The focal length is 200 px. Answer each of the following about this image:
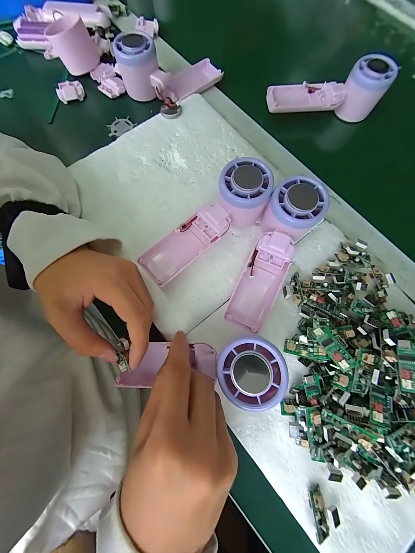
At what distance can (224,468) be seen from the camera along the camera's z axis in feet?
0.41

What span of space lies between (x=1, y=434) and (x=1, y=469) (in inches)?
1.49

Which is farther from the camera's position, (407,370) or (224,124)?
(224,124)

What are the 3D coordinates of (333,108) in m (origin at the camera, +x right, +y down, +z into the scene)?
(0.188, -0.252, 0.297)

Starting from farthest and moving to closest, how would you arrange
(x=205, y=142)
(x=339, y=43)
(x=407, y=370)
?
(x=339, y=43), (x=205, y=142), (x=407, y=370)

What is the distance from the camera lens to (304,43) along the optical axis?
57.1 cm

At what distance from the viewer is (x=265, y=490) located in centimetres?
19.4

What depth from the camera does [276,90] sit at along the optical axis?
29.7 centimetres

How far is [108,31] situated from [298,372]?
57.9 cm

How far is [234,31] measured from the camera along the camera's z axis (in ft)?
1.80

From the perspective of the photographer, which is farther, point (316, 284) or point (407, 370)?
point (316, 284)

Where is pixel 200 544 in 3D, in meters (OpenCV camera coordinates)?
(-0.004, 0.166, 0.123)

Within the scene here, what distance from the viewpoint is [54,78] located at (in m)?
0.34

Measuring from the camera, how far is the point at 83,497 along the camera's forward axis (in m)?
0.25

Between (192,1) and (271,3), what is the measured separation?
0.696 feet

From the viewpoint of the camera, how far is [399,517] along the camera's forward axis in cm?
18.4

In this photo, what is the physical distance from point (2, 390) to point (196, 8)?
819mm

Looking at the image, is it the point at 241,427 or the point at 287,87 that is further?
the point at 287,87

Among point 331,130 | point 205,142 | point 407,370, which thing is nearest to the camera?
point 407,370

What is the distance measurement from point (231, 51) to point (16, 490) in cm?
97.5

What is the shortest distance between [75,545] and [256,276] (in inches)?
17.60

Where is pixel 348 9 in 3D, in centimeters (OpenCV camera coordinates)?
(33.1, -62.9, 46.8)

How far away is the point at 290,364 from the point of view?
0.698ft
